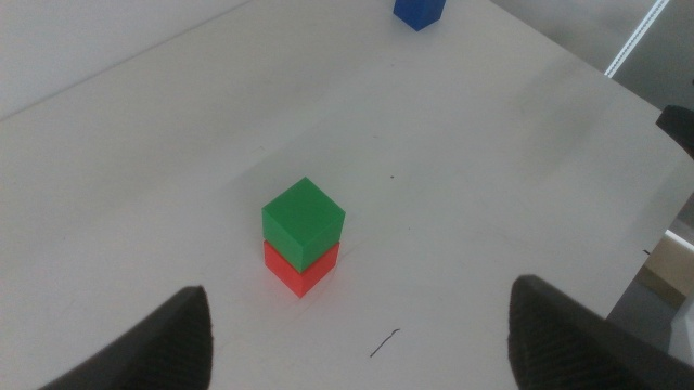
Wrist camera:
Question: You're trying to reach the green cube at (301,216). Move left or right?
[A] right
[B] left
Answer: [B]

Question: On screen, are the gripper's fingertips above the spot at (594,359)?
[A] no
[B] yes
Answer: [B]

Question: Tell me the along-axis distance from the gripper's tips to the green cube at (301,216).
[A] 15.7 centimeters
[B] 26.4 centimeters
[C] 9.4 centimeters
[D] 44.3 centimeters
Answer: [B]

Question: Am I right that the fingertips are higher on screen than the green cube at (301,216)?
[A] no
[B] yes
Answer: [A]

